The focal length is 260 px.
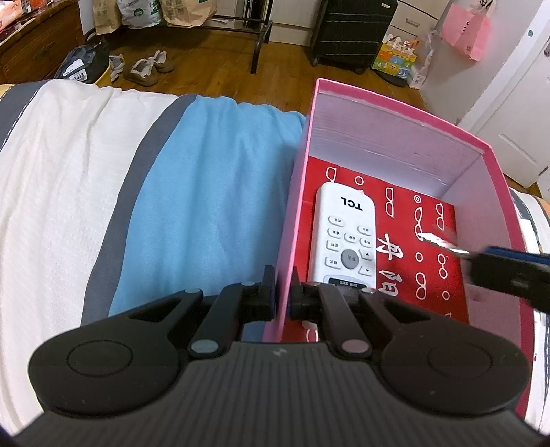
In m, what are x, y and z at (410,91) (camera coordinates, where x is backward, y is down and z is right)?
(-1.349, -0.771, 0.853)

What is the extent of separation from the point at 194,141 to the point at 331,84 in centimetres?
16.4

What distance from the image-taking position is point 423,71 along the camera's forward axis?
125.6cm

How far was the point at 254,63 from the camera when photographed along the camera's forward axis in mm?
1026

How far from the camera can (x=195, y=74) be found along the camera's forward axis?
1001 mm

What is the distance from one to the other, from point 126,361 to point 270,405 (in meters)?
0.038

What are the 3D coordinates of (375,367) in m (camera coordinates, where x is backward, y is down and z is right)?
(-0.051, 0.038, 0.024)

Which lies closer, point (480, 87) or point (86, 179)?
point (86, 179)

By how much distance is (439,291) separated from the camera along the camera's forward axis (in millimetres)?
209

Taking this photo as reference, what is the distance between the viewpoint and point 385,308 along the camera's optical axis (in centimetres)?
7.5

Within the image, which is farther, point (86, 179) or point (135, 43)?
point (135, 43)

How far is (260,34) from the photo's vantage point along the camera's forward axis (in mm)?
977

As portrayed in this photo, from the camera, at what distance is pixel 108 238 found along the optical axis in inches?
7.90

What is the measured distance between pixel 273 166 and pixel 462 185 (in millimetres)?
224

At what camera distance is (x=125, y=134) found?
0.860 feet

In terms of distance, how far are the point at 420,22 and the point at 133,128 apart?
5.510 ft

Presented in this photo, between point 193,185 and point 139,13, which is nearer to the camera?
point 193,185

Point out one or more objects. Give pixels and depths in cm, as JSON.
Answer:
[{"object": "dark bag", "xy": [84, 64], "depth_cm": 50.8}, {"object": "red box floor", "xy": [437, 275], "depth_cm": 21.7}, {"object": "white remote", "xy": [344, 237], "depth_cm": 19.6}]
